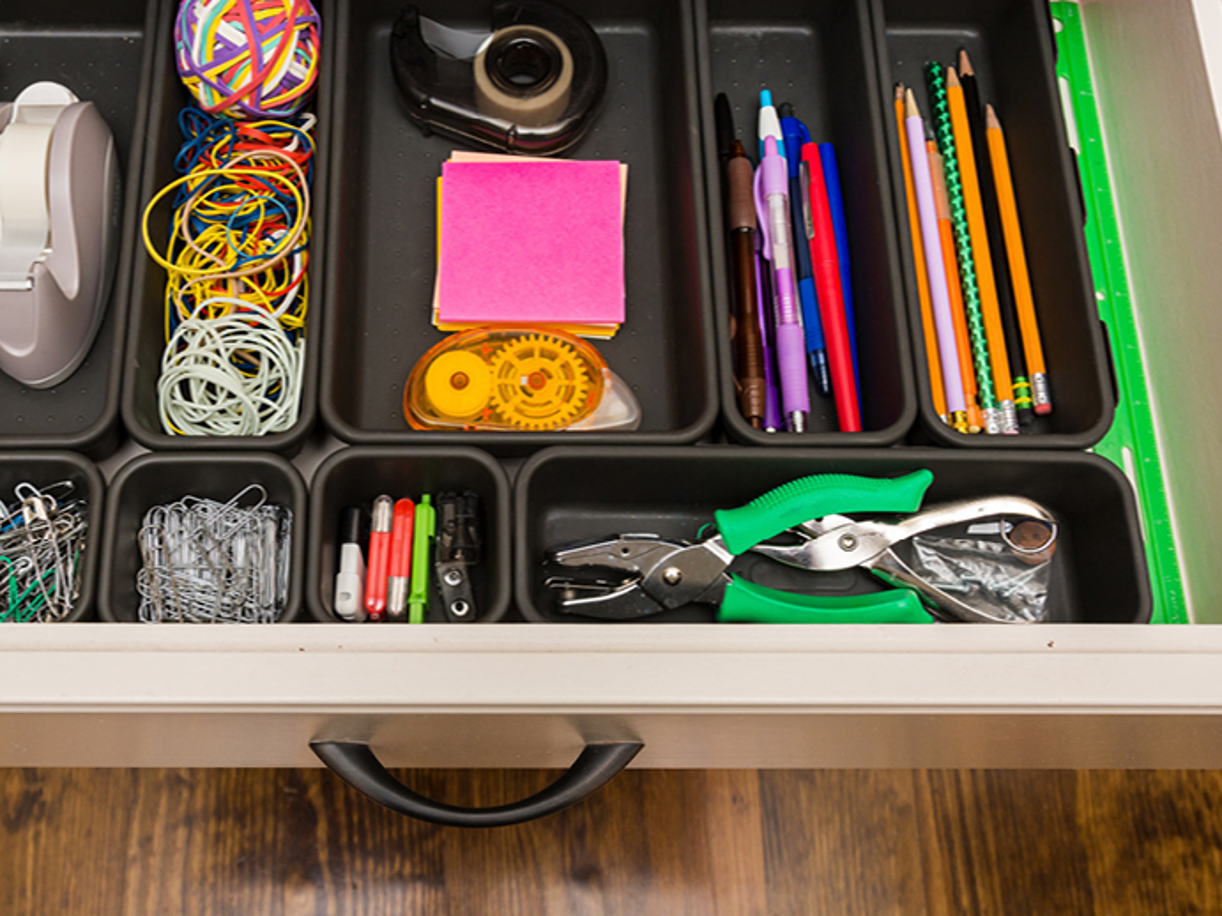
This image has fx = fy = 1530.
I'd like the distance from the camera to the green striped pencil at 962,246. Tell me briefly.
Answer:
Roughly 24.8 inches.
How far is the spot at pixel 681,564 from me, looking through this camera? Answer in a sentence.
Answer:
Its depth is about 22.9 inches.
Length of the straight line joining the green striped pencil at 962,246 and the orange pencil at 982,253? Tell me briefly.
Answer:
Best guess: 0.3 inches.
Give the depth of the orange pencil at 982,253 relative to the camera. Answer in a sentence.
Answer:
It's 24.8 inches away.
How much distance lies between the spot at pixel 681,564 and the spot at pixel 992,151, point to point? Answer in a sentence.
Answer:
That's roughly 8.7 inches.
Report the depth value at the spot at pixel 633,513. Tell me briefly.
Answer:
Somewhere near 24.2 inches.
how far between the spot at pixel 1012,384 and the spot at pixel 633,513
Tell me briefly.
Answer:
Best guess: 6.3 inches.
